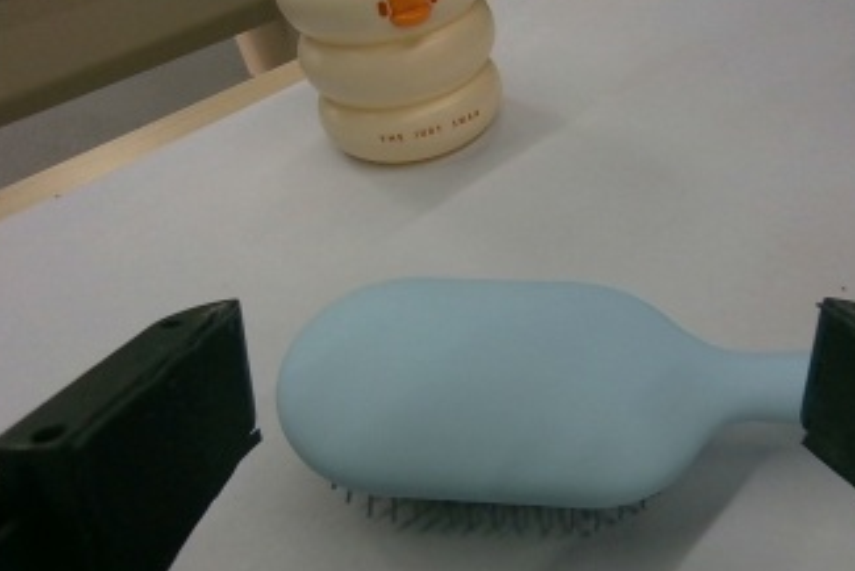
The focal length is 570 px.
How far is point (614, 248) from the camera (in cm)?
24.4
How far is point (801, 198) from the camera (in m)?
0.252
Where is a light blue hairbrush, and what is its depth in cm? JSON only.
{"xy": [474, 390], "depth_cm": 15.3}
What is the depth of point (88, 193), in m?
0.331
